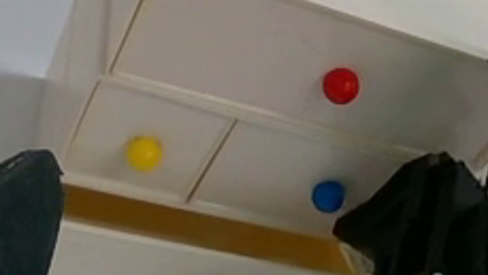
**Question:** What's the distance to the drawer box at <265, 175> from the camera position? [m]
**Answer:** Approximately 0.477 m.

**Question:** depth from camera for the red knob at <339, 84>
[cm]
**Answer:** Depth: 42.9 cm.

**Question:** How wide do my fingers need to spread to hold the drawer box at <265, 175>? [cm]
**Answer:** Around 9.8 cm, I'd say.

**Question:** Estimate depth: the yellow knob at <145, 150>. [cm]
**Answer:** It's 44.1 cm away.

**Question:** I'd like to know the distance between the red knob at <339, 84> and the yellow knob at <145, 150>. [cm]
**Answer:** Somewhere around 10.9 cm.

